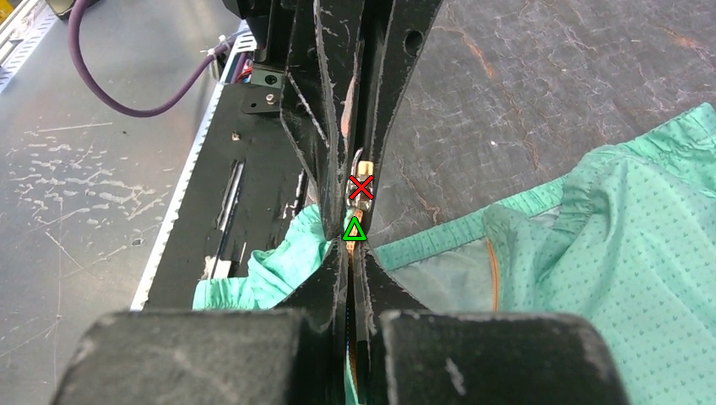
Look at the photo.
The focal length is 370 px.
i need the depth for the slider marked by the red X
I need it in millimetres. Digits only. 131
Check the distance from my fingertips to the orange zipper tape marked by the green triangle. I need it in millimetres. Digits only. 17
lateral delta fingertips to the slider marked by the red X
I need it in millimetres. right: 4
